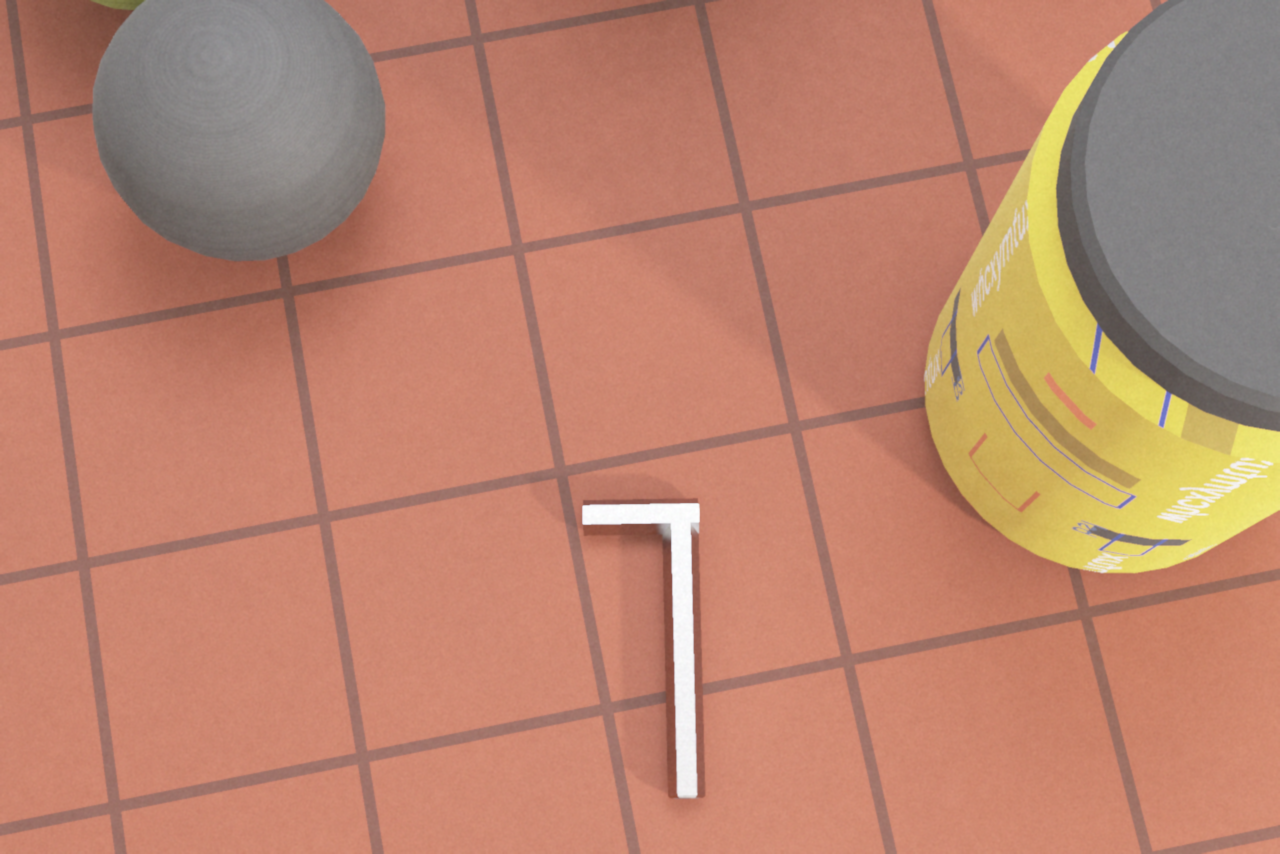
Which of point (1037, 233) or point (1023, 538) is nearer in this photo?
point (1037, 233)

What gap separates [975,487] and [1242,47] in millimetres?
137

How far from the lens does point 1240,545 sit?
440 millimetres

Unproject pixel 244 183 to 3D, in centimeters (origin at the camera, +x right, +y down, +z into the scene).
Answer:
(-8.7, -5.3, 40.2)

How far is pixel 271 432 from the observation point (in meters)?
0.45

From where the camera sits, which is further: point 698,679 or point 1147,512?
point 698,679

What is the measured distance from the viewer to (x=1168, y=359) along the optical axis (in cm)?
30.4

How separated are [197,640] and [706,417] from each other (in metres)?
0.13

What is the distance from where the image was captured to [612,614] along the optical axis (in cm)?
43.5

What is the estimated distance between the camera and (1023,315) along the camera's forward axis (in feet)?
1.12

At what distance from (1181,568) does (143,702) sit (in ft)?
0.81

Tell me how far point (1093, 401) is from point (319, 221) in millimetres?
184

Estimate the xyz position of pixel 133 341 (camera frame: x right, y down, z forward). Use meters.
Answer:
(-0.124, -0.021, 0.450)

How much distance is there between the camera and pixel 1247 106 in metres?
0.31

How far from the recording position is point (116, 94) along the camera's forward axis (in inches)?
15.88

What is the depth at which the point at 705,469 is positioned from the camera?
17.46 inches

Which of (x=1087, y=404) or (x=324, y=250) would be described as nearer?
(x=1087, y=404)
